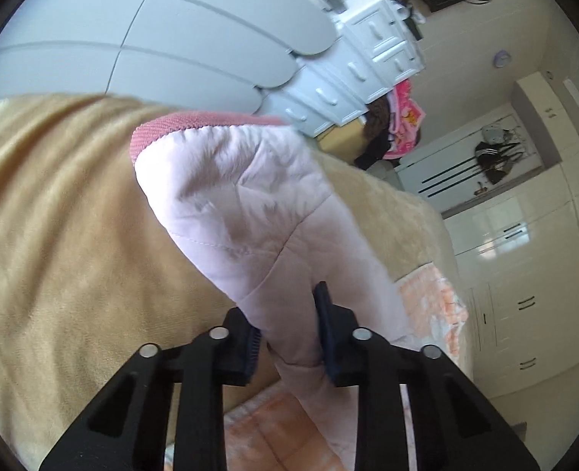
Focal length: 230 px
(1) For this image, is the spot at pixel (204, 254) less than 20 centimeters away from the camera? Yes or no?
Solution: Yes.
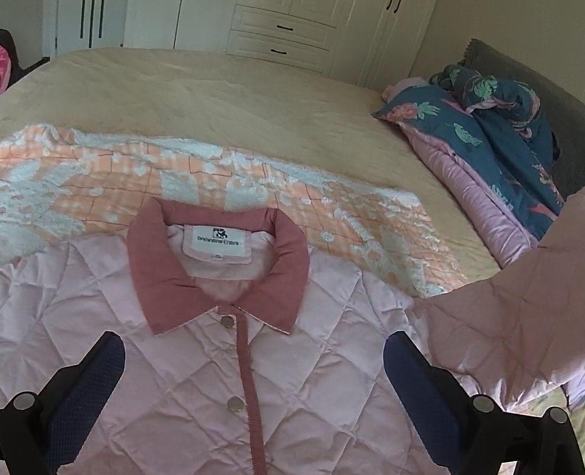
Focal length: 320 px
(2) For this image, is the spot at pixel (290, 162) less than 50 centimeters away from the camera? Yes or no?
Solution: No.
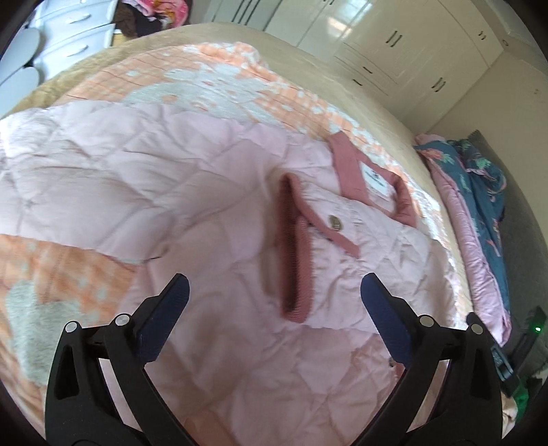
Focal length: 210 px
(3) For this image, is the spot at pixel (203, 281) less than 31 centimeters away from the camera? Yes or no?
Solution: Yes.
